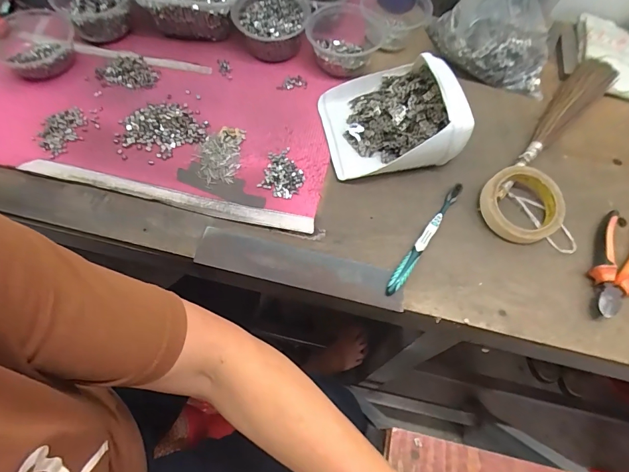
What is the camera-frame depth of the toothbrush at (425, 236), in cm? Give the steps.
Opposite edges: (456, 184), (387, 296)
Real size parallel to the image plane ≈ 16.1 cm
Size in the image = √((456 − 387)² + (296 − 184)²) = 132 px
Focal length ≈ 390 px
Depth = focal length × real size ÷ size in the image = 390 × 16.1 ÷ 132 = 47.6 cm
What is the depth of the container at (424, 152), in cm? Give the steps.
Opposite edges: (328, 148), (466, 96)
Real size parallel to the image plane ≈ 19.9 cm
Size in the image = √((466 − 328)² + (148 − 96)²) = 147 px
Depth = focal length × real size ÷ size in the image = 390 × 19.9 ÷ 147 = 52.8 cm
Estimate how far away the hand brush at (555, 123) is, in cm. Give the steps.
Opposite edges: (617, 72), (497, 195)
Real size parallel to the image plane ≈ 24.9 cm
Size in the image = √((617 − 497)² + (195 − 72)²) = 172 px
Depth = focal length × real size ÷ size in the image = 390 × 24.9 ÷ 172 = 56.5 cm
